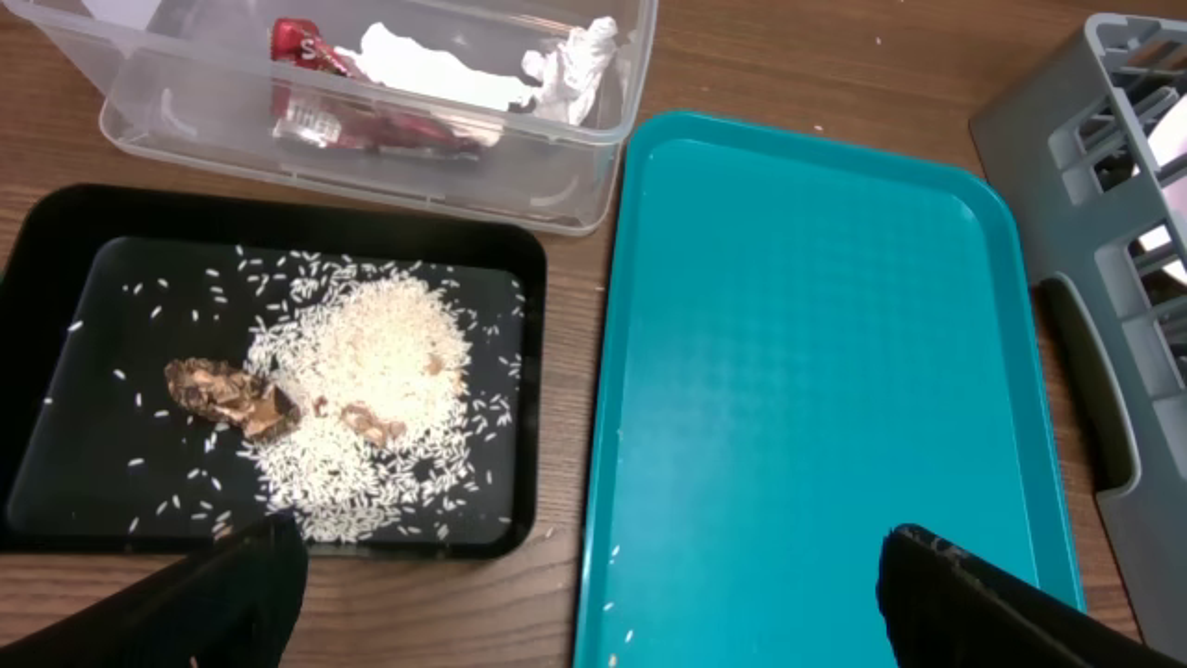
1. Pretend the robot grabs the brown food scrap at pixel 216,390 and brings it to the teal tray at pixel 822,399. Does the gripper carry it left or right in the frame?
right
2. Seen from the wrist camera, is moving the teal tray at pixel 822,399 toward the black tray at pixel 108,238 a move to the right or to the left?
left
3. To get to the black tray at pixel 108,238, does the teal tray at pixel 822,399 need to travel up or down in the frame?
up
4. If the fingers spread to 0.011 metres, is the brown food scrap narrow enough for them? True or false?
false
